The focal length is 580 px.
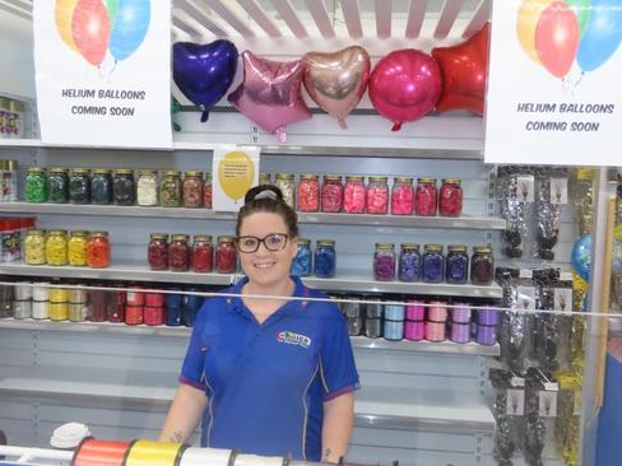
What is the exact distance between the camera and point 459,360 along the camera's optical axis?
3.09 metres

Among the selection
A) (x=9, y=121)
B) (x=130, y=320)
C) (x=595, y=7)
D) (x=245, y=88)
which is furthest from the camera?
(x=9, y=121)

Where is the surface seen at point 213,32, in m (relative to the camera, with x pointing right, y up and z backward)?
(-0.48, 0.99, -2.89)

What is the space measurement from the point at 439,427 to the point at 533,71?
0.93 m

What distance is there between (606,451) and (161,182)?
2.37 metres

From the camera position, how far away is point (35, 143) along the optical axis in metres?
2.90

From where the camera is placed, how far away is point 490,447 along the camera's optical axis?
2.22 metres

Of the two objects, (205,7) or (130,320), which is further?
(205,7)

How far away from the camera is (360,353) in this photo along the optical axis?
1899 millimetres

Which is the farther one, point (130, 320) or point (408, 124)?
point (408, 124)

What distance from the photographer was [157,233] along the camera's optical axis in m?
3.08

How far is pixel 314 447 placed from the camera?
1.50 meters

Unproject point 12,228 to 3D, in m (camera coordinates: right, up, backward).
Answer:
(-1.65, 0.02, -3.28)

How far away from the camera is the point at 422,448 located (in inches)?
56.5

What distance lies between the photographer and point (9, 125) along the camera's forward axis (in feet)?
10.7

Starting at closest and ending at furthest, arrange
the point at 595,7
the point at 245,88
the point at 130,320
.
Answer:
the point at 595,7
the point at 130,320
the point at 245,88

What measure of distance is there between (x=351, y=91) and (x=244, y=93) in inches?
19.9

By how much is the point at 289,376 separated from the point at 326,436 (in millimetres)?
198

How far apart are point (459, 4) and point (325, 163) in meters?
1.25

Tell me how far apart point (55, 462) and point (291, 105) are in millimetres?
2094

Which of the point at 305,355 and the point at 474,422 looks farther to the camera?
the point at 474,422

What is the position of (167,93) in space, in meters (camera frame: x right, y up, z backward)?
(-0.34, 0.34, -1.41)

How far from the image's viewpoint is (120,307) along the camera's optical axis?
4.68 feet
